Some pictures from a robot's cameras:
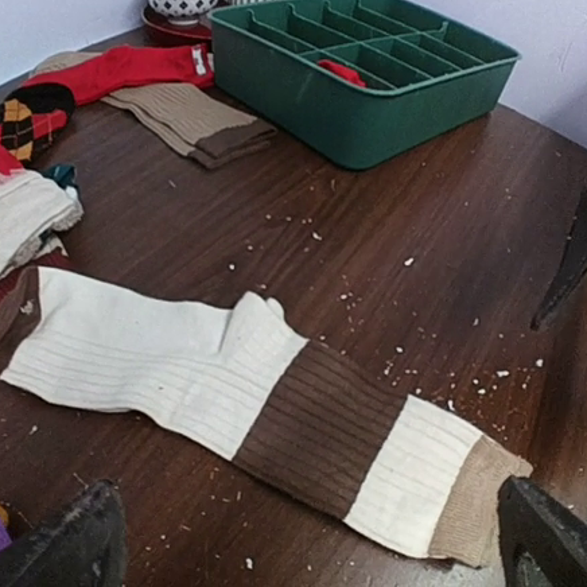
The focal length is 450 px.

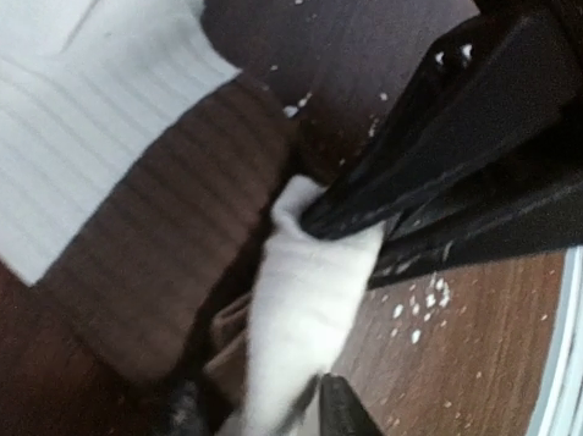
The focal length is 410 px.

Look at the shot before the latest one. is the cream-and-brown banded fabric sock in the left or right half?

right

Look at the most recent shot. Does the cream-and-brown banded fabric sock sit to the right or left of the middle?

left

